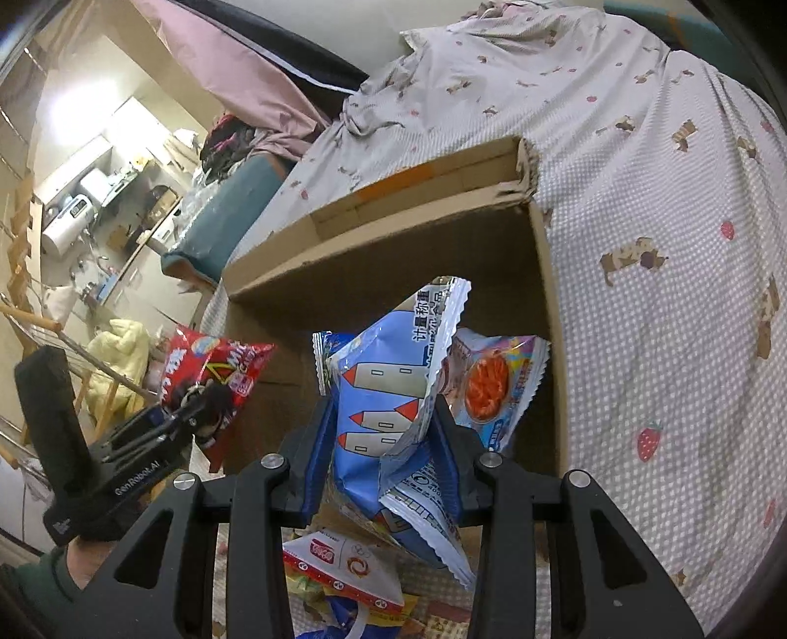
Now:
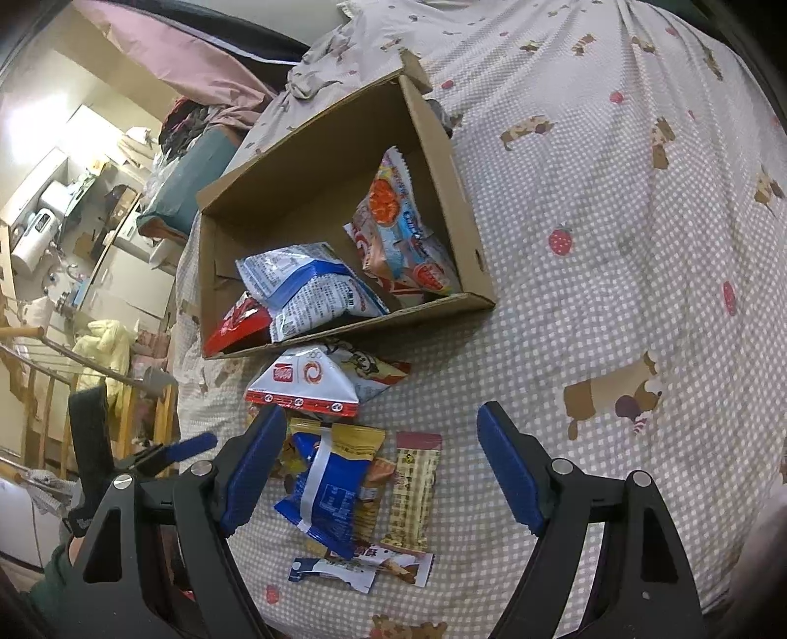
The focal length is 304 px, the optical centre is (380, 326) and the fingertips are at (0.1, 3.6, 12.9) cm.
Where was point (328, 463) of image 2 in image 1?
[363, 633]
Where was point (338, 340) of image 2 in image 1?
[392, 542]
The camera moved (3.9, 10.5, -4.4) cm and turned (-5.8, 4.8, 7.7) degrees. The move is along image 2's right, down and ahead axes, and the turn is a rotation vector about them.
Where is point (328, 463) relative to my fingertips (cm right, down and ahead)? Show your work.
Same point in image 1: (363, 633)
Lens distortion: too large to triangulate
Depth ≈ 19.2 cm
Right of the camera ≈ -3.6 cm
Down from the camera ≈ 9.4 cm
Offset = (right, down, depth) - fingertips = (-3.6, 9.4, 19.2) - (0.1, 3.6, 12.9) = (-3.7, 5.8, 6.3) cm
Would closing now pinch that exact spot? no
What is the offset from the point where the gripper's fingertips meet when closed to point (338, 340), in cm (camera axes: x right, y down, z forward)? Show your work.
Same point in image 1: (392, 542)
Lens distortion: too large to triangulate
Depth ≈ 22.7 cm
Right of the camera = (x - centre x) * depth / focal length = (338 - 380) * 22.7 / 304 = -3.1 cm
Down from the camera = (y - centre y) * depth / focal length = (340 - 326) * 22.7 / 304 = 1.0 cm
Offset = (right, down, depth) - fingertips = (-3.1, 1.0, 22.7) - (0.1, 3.6, 12.9) = (-3.2, -2.6, 9.8) cm
Would closing now pinch that exact spot? no
